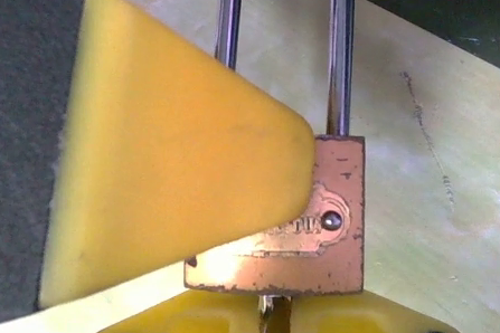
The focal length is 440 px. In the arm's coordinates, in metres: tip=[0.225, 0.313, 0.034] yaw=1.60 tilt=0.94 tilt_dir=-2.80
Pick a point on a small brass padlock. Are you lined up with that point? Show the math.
Small brass padlock: pixel (326, 224)
Going straight down, the gripper lands at: (275, 288)
Error right in the image ≈ 0.019 m
Error up in the image ≈ 0.007 m
Image right, in the arm's axes = (cos(yaw), sin(yaw)) = (cos(1.60), sin(1.60)) = (-0.029, 1.000)
Image up, in the arm's axes = (-sin(yaw), cos(yaw)) = (-1.000, -0.029)
Move = error right × image right + error up × image up = 0.019 × (-0.029, 1.000) + 0.007 × (-1.000, -0.029) = (-0.008, 0.019) m
Target = tip + move = (0.225, 0.313) + (-0.008, 0.019) = (0.217, 0.332) m
Length of the move = √((-0.008)² + 0.019²) = 0.021 m
Lined up (within 0.02 m)? 0.021 ≥ 0.02, so no
